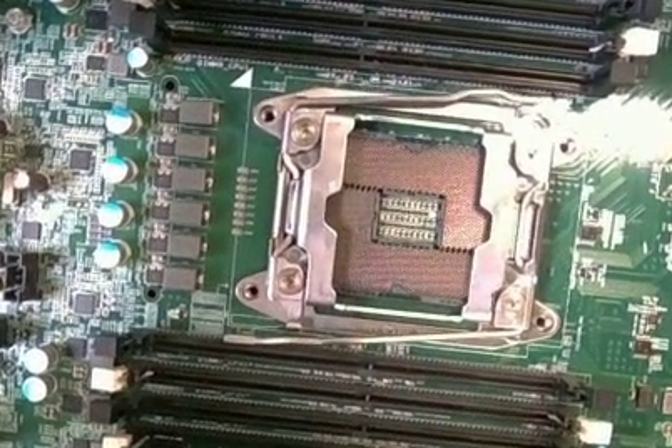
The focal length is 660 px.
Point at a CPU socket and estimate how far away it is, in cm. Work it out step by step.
Location: (410, 203)
Endpoints: (403, 334), (407, 97)
Apparent span = sqrt((407 - 403)^2 + (334 - 97)^2) = 237 px
Actual span ≈ 7.4 cm
Distance from the camera = focal length * actual span / apparent span = 660 * 7.4 / 237 = 20.6 cm
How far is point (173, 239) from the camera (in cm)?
20.4
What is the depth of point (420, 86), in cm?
20.4
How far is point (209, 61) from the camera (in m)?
0.207
